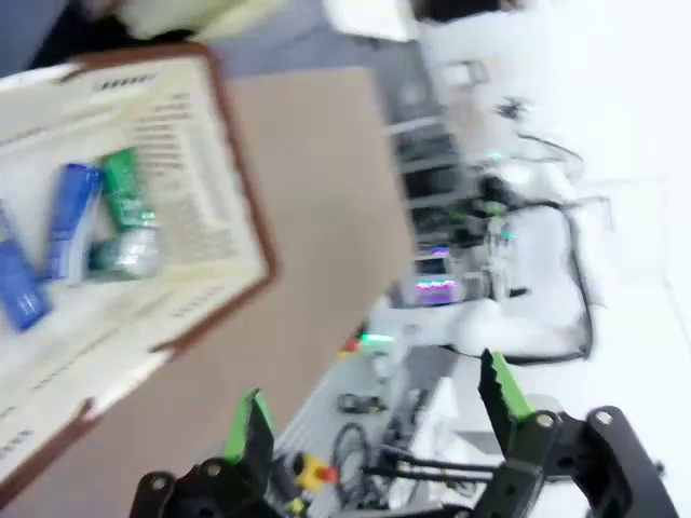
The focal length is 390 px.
- How far away from the viewer does the green can seen at (122, 194) sit in millimeters? A rough figure will do. Don't use digits.
- three hundred ninety-six millimetres
- Find how much deeper point (458, 132) is than the blue can seen at (68, 219) in this image. (in millimeters) A rough figure will do. Don't use digits.
- two thousand forty millimetres
- In this image, which is closer: point (531, 48) or point (322, 27)?
- point (322, 27)
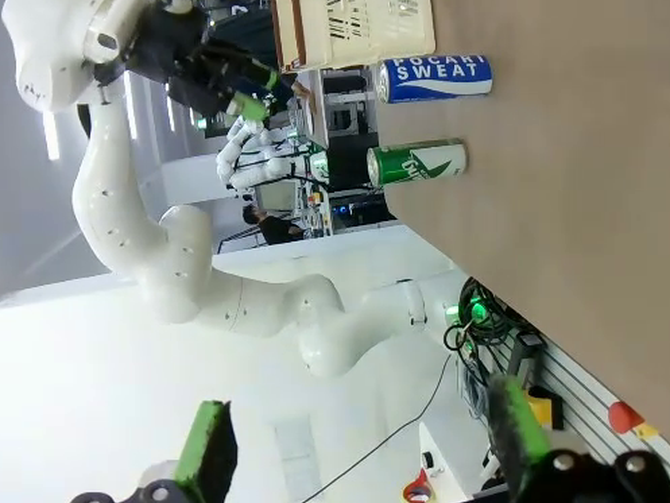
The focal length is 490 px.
- How far away from the viewer does the cans seen at (434, 78) sit in millimeters? A rough figure will do. Don't use digits.
- five hundred twenty-seven millimetres
- Find how much deeper point (299, 440) is than point (45, 362) in this image. (in millimeters) A rough figure will do. Don't use digits.
- three hundred twenty-two millimetres
- In this image, which is closer: point (7, 359) or point (406, 418)?
- point (7, 359)
